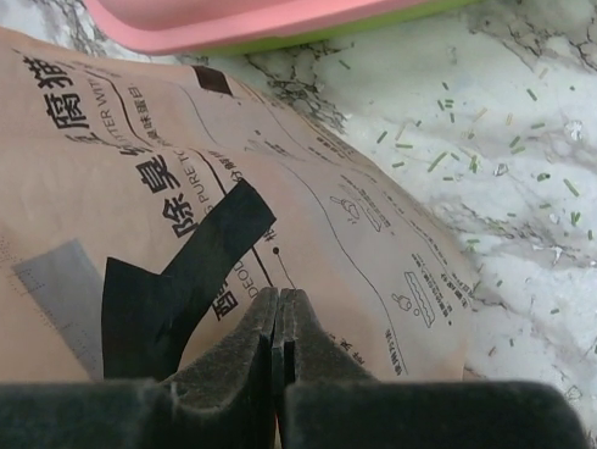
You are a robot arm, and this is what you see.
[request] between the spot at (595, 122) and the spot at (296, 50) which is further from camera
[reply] the spot at (296, 50)
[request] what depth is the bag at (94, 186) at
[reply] about 116 mm
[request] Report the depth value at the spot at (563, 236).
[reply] about 276 mm
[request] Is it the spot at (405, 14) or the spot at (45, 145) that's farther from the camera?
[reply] the spot at (405, 14)
